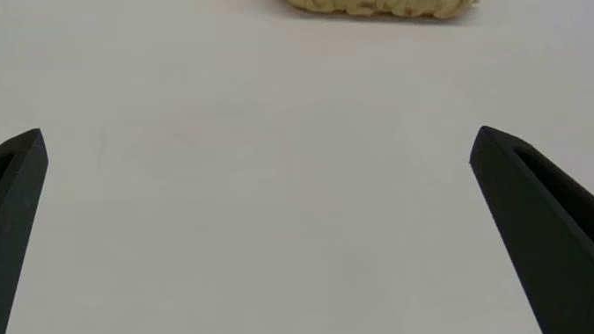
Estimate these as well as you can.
Does the surface at (282,1) appear closer to the camera than the surface at (531,183) in this picture?
[A] No
[B] Yes

A

I'd like to know how much farther the surface at (394,64) is than the surface at (559,265) from where the camera is.
[A] 625 millimeters
[B] 288 millimeters

B

Along the viewing direction, how far away is the surface at (170,1)?
[A] 652 millimeters
[B] 437 millimeters
[C] 974 millimeters
[D] 1454 millimeters

B

distance from camera to the surface at (471,66)?
[A] 43 millimeters
[B] 392 millimeters
[C] 188 millimeters
[D] 90 millimeters

B

Find the depth of the surface at (59,32).
[A] 187 millimeters
[B] 389 millimeters
[C] 90 millimeters
[D] 811 millimeters

B

Any idea how far the surface at (531,183) is from the surface at (394,64)?
[A] 288 millimeters
[B] 415 millimeters
[C] 200 millimeters

A

Give the 3D distance separating the surface at (559,265) and the surface at (282,1).
[A] 184 millimeters
[B] 384 millimeters
[C] 88 millimeters
[D] 801 millimeters

B

